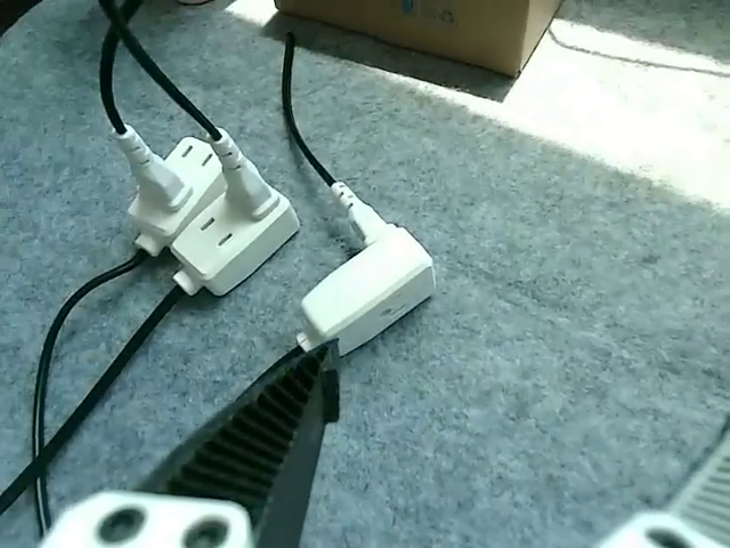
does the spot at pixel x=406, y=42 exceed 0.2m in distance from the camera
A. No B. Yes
B.
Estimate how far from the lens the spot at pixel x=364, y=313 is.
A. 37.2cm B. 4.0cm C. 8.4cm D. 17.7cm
D.
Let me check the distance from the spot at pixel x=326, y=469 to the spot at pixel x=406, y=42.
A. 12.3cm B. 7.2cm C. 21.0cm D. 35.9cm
C.
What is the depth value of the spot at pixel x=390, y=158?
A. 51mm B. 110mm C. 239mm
C.
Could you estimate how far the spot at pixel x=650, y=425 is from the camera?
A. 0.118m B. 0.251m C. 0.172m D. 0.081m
C.
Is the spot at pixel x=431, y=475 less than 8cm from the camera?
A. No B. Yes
A.
